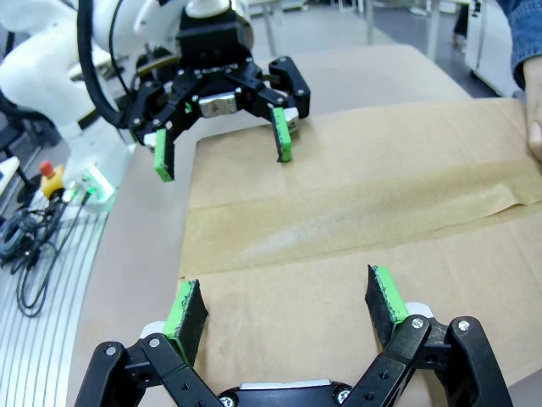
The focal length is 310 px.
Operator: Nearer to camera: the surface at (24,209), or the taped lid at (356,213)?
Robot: taped lid at (356,213)
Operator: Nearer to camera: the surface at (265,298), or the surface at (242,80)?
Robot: surface at (265,298)
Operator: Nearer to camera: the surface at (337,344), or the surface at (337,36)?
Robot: surface at (337,344)
